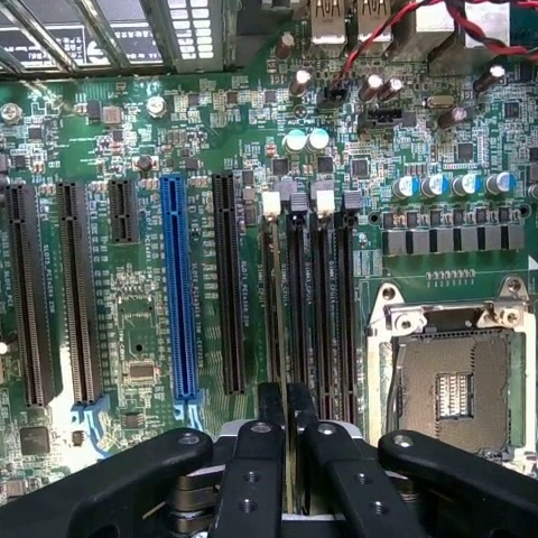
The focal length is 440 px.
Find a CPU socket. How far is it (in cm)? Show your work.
Position in the image: (452, 387)
Opposite edges: (367, 382), (536, 374)
Size in pixels = sqrt((536 - 367)^2 + (382 - 374)^2) = 169 px
Real size: about 7.7 cm
Distance = focal length * real size / size in pixels = 440 * 7.7 / 169 = 20.0 cm
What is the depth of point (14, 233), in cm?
17.3
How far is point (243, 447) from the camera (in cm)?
10.4
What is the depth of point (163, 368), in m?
0.189
